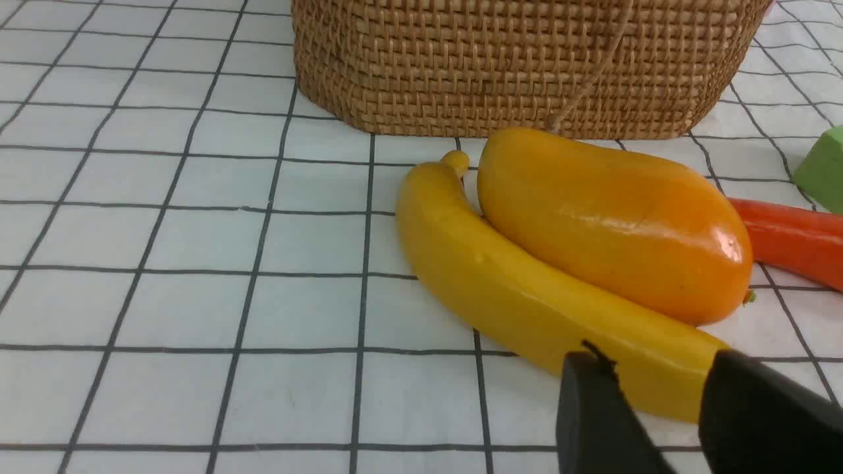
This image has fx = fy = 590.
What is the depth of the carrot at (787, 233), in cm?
27.2
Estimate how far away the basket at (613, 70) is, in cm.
33.8
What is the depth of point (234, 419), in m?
0.21
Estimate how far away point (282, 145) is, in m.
0.32
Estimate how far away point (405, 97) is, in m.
0.32
